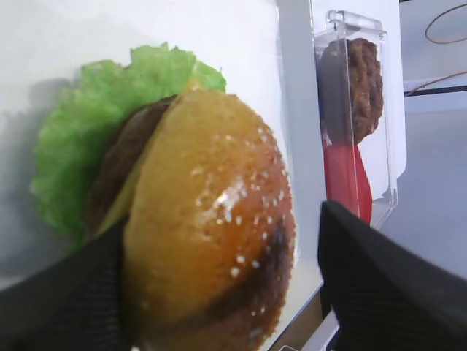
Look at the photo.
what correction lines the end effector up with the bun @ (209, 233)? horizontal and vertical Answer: 0.007 metres to the left; 0.020 metres up.
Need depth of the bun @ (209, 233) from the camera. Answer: ~0.090 metres.
